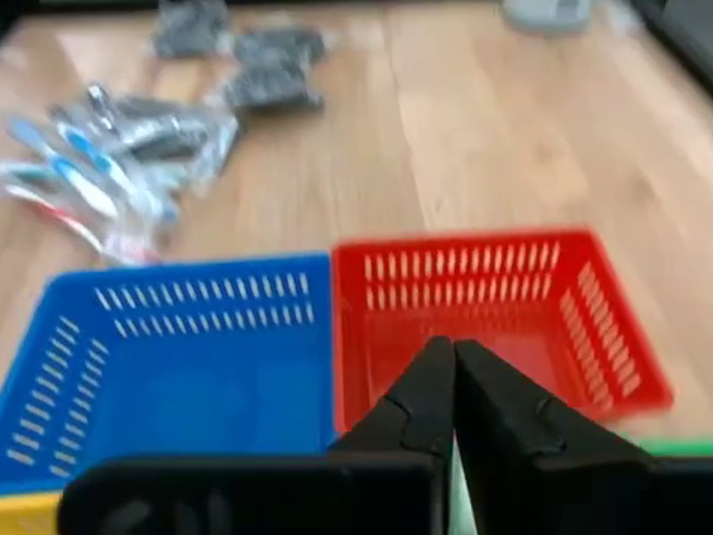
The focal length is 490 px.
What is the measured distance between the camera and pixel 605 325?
0.25m

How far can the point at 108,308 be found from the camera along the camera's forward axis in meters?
0.28

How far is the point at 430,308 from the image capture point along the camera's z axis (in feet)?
0.99

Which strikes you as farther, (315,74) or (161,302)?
(315,74)

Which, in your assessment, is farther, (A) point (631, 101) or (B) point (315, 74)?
(B) point (315, 74)

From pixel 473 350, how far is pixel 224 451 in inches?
8.22

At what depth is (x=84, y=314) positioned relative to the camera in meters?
0.28

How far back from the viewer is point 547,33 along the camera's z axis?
20.85 inches

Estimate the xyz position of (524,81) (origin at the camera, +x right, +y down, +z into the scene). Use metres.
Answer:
(0.169, -0.186, 0.472)

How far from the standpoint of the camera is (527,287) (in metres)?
0.30

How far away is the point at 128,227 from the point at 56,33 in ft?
1.22

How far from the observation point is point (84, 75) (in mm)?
518

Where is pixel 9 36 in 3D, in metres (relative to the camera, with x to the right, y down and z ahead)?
(-0.387, -0.258, 0.580)

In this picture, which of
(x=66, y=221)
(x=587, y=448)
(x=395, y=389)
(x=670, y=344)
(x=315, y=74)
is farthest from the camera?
(x=315, y=74)

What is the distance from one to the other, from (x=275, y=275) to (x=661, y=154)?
0.34m

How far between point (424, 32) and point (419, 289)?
0.38 metres

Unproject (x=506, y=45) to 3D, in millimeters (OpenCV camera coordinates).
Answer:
(165, -243, 518)

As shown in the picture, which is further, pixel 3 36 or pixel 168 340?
pixel 3 36

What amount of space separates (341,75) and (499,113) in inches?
6.49

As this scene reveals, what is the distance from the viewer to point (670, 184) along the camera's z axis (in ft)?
1.21

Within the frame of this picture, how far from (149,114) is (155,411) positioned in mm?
276

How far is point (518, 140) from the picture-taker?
0.41 meters

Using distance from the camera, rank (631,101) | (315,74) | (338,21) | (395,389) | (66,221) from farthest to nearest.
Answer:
(338,21), (315,74), (631,101), (66,221), (395,389)
